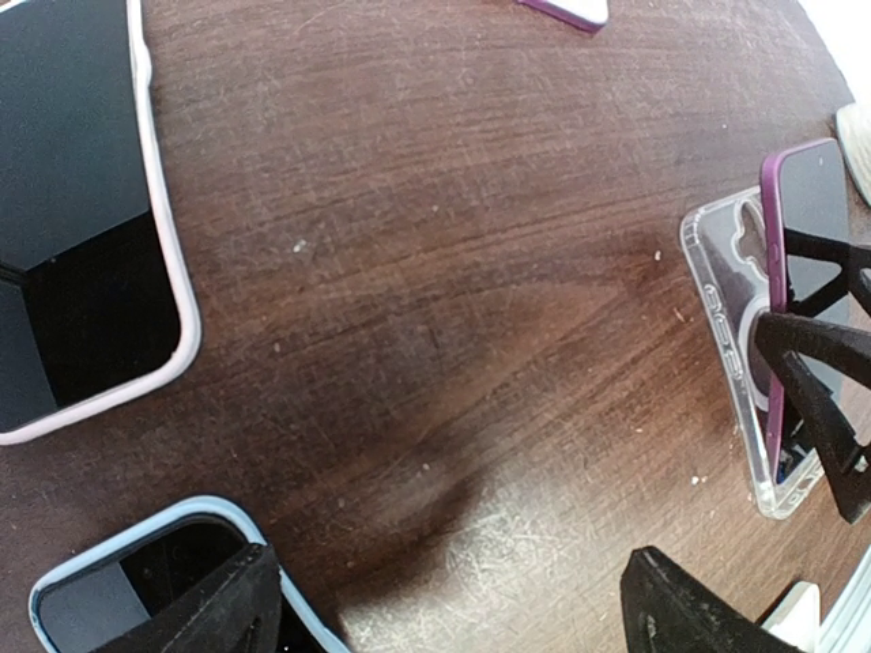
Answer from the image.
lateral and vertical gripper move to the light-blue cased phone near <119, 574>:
left 3.4 inches and down 0.2 inches
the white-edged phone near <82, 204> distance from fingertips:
5.2 inches
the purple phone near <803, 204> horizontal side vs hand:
right
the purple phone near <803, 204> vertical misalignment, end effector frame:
up 3.1 inches
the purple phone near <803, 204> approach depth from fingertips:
3.4 inches
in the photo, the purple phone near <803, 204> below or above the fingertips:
above
